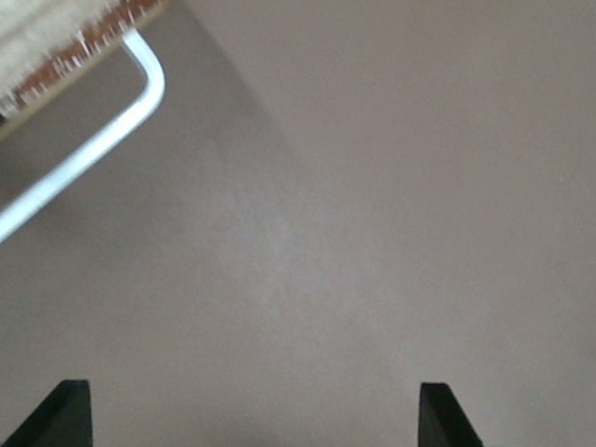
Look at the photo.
What's the depth to the spot at column 533, row 127? Reply in plain English.
It's 514 millimeters away.

Am I right that the spot at column 114, row 225 is closer to the camera than the spot at column 502, row 46, or not? Write 1 for yes and 0 for no.
1

Camera distance of the spot at column 530, row 312? Reply in plain English.
547 millimeters or so.

Camera distance of the spot at column 377, row 0? Reply in plain English.
Around 431 millimeters.

How far from the camera would you say the spot at column 111, row 6 is? Reply in plain English.
Roughly 189 millimeters.

does the spot at column 582, row 268 sit further than 270 millimeters away from the lens
Write 1 for yes and 0 for no.
1

Length of the straight line joining the spot at column 111, row 6 and the spot at column 582, row 268? Reply in plain English.
The distance is about 531 millimeters.

